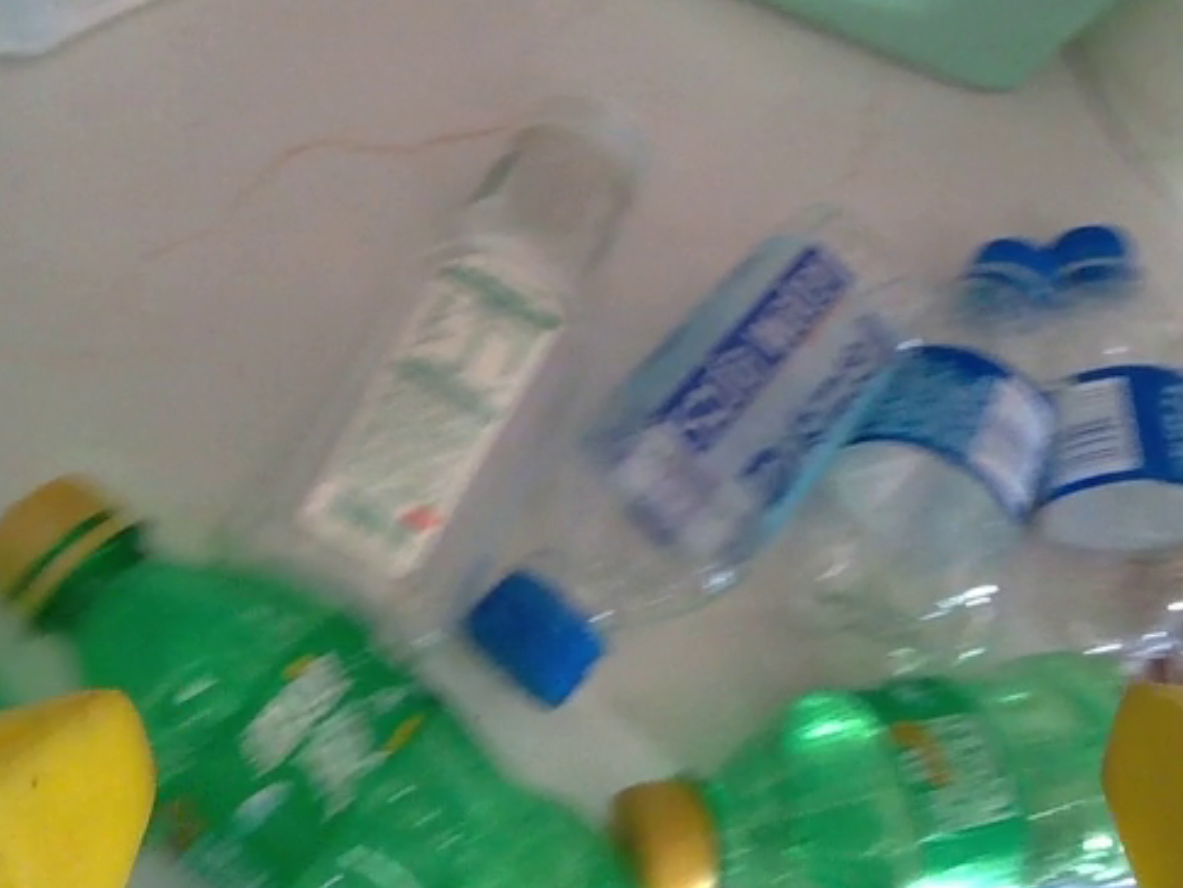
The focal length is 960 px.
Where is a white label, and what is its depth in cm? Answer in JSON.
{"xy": [474, 345], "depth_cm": 22.3}
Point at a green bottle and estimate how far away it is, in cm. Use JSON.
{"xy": [328, 796], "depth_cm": 18.2}
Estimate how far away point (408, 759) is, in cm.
19.2
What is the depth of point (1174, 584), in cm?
28.6
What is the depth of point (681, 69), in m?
0.350
